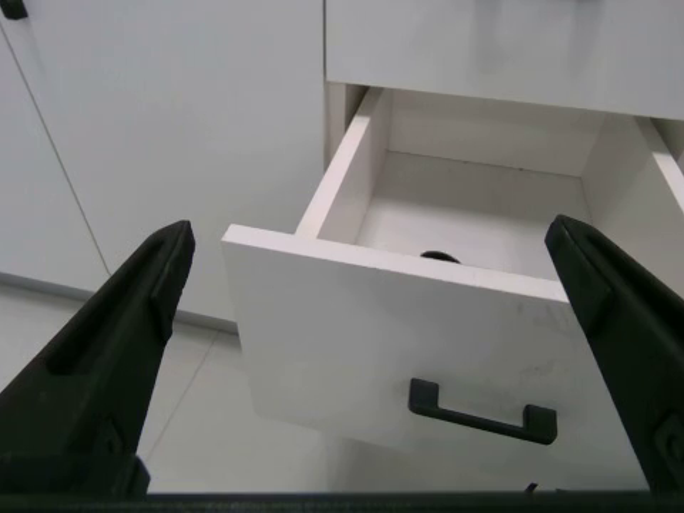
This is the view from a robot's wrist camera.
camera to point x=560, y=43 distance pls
about 16.5 in
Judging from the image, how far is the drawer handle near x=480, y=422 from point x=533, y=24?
about 13.5 in
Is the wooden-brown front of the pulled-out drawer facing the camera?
The front of the pulled-out drawer does face the camera, but it is white rather than wooden brown.
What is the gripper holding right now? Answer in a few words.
Nothing, it's empty.
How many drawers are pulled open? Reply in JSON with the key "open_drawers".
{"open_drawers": 1}
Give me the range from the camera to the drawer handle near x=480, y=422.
about 12.5 in
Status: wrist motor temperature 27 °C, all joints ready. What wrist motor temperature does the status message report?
The reported wrist motor temperature is 27 °C.
